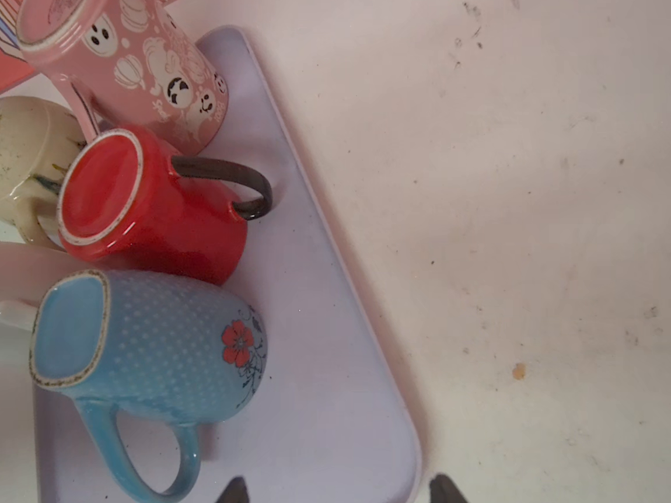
1. After rotating the image 360 degrees, does the red flower near (x=235, y=337) appear to the left of the pink mug near (x=99, y=35)?
no
2. Tracing a straight line with your finger from the pink mug near (x=99, y=35) toward the red flower near (x=235, y=337), do you move right or left?
right
3. If the photo were read like a map with north at the top, which of the red cup near (x=150, y=213) or the pink mug near (x=99, y=35) would be further north?
the pink mug
4. Would the blue flowered mug near (x=150, y=344) be on the left or right hand side of a person facing the camera head-on?
right
